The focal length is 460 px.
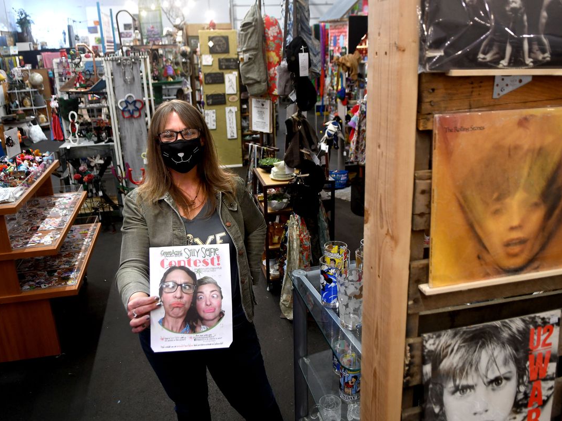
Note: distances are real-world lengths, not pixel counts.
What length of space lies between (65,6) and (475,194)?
61.0 feet

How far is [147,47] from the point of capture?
28.3ft

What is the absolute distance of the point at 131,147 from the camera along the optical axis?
5.76m

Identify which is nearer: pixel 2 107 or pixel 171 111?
pixel 171 111

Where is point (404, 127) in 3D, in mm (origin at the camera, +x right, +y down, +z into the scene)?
(257, -173, 950)

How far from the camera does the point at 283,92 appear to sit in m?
3.49

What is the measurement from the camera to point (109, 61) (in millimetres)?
5391

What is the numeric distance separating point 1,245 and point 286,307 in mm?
2016

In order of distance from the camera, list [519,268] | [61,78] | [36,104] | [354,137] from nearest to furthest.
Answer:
[519,268]
[354,137]
[61,78]
[36,104]

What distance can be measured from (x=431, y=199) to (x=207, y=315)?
1016 millimetres

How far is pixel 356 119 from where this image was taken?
5220mm

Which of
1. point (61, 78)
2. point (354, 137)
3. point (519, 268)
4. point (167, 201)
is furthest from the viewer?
point (61, 78)

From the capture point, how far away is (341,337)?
1624mm

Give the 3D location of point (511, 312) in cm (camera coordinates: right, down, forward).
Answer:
(59, 26, 115)

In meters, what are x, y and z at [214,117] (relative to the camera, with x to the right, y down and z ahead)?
(-1.21, -1.69, 8.34)

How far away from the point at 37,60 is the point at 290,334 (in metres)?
14.5

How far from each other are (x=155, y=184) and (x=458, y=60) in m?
1.28

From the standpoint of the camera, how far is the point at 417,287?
105 centimetres

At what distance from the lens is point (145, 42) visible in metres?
12.4

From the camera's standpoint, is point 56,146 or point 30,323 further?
point 56,146

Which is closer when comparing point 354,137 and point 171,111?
point 171,111

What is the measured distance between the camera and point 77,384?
2985 millimetres

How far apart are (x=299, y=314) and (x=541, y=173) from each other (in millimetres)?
1264
